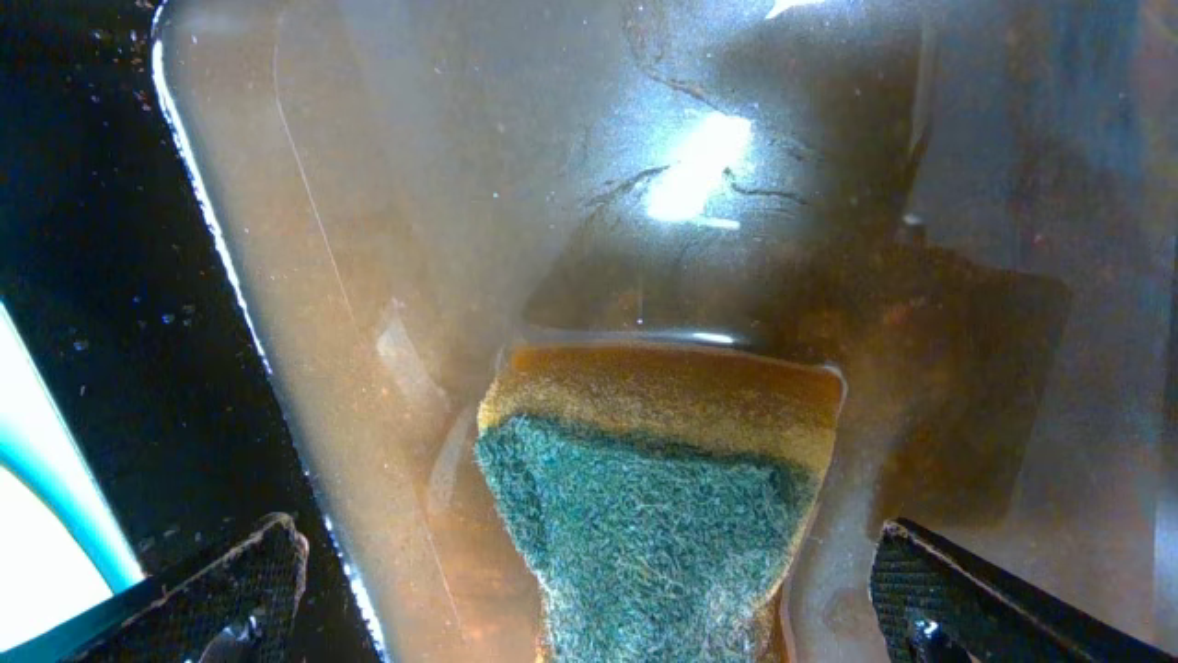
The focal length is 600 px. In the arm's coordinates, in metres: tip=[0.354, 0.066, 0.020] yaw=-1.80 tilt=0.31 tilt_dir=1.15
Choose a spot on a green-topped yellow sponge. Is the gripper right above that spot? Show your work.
Green-topped yellow sponge: at (643, 498)
Spot straight below the gripper: (582, 548)
Offset right in the image ≈ 0.010 m
Offset up in the image ≈ 0.015 m
Image right, in the arm's axes = (cos(yaw), sin(yaw)) = (cos(-1.80), sin(-1.80)) = (-0.227, -0.974)
Image up, in the arm's axes = (-sin(yaw), cos(yaw)) = (0.974, -0.227)
Move = offset right × image right + offset up × image up = 0.010 × (-0.227, -0.974) + 0.015 × (0.974, -0.227) = (0.012, -0.013) m
Goal = tip + move = (0.354, 0.066) + (0.012, -0.013) = (0.366, 0.053) m
Length of the move = √(0.012² + (-0.013)²) = 0.018 m
Lined up (within 0.02 m)? 0.018 < 0.02, so yes
